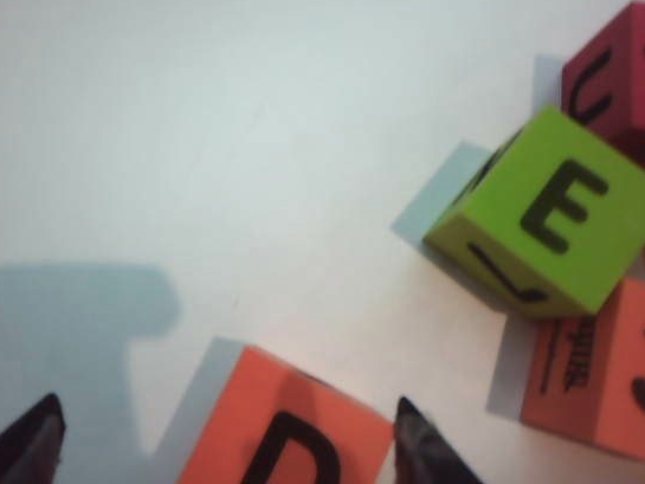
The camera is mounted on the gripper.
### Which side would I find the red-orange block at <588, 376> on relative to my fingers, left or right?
right

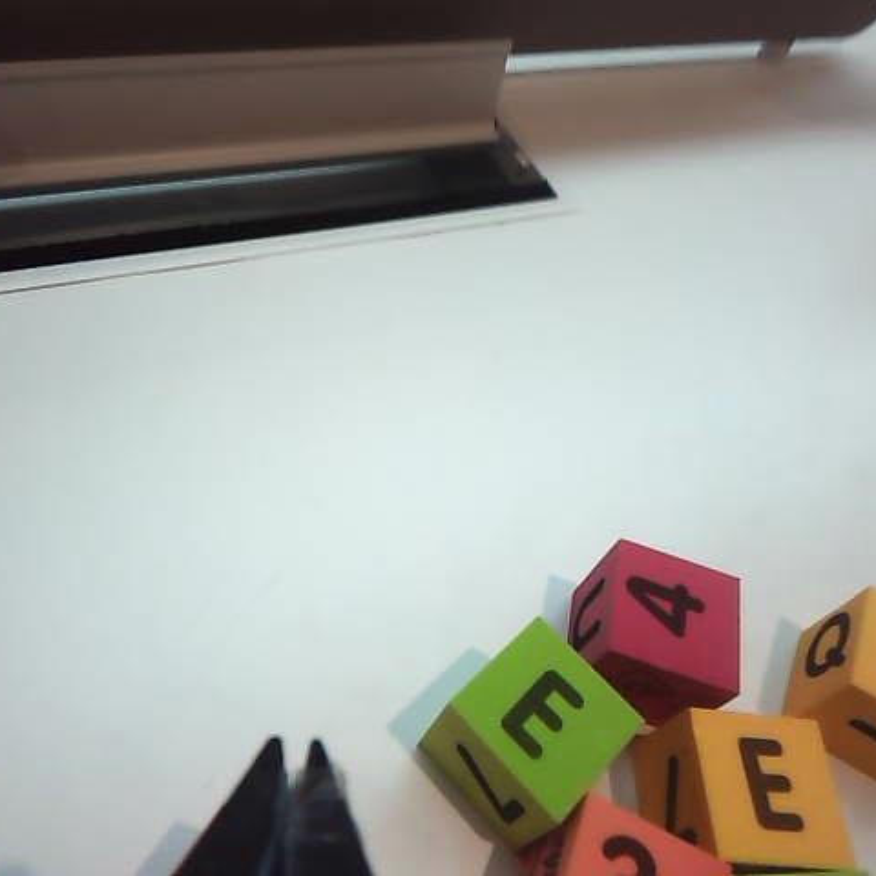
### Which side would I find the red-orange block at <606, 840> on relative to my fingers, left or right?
right

